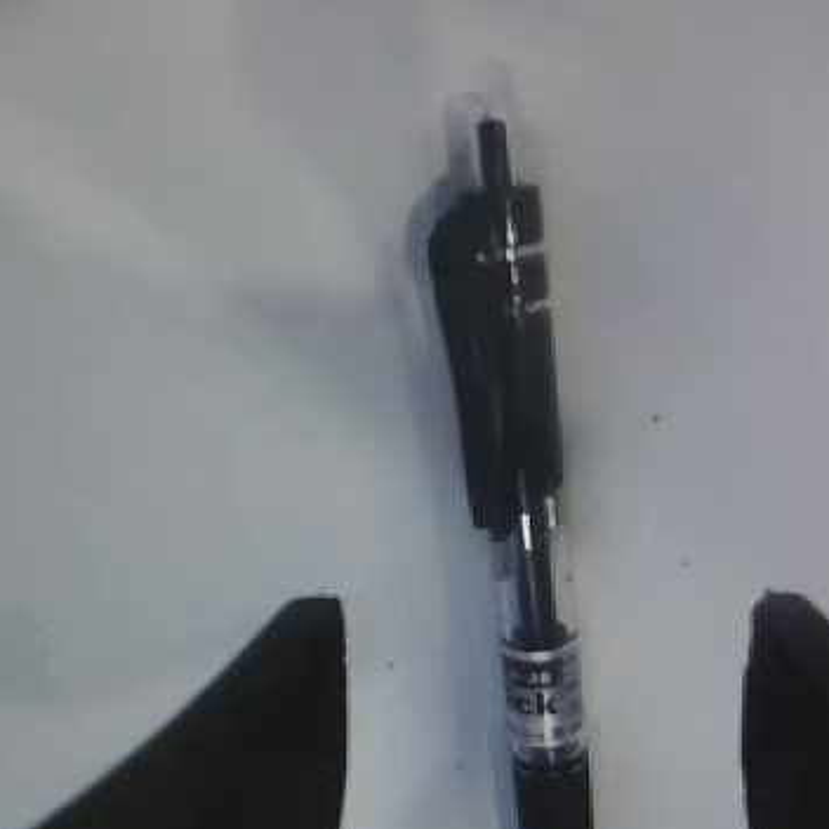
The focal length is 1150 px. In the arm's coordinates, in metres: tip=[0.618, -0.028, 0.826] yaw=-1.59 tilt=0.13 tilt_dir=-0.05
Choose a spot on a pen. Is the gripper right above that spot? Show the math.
Pen: pixel (519, 556)
Where the gripper would land: (543, 521)
Error right in the picture ≈ -0.003 m
Error up in the picture ≈ -0.005 m
Picture right, in the arm's axes = (cos(yaw), sin(yaw)) = (cos(-1.59), sin(-1.59)) = (-0.019, -1.000)
Picture up, in the arm's axes = (-sin(yaw), cos(yaw)) = (1.000, -0.019)
Move = error right * picture right + error up * picture up = -0.003 * (-0.019, -1.000) + (-0.005) * (1.000, -0.019) = (-0.005, 0.003) m
Goal = tip + move = (0.618, -0.028) + (-0.005, 0.003) = (0.613, -0.025) m
Distance to move = sqrt((-0.005)^2 + 0.003^2) = 0.006 m
Lined up (within 0.02 m)? 0.006 < 0.02, so yes
